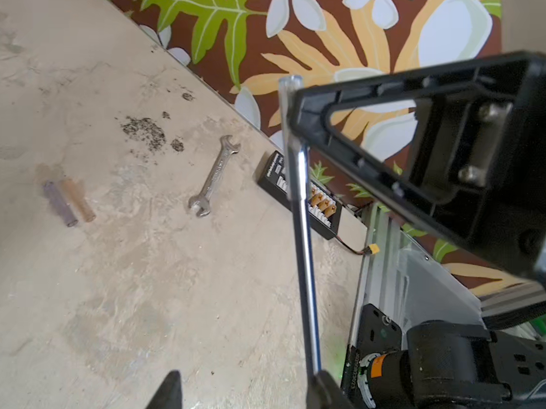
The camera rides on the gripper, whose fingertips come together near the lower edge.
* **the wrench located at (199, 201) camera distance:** 41.4 cm
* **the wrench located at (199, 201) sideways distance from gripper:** 6.0 cm left
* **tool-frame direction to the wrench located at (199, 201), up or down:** down
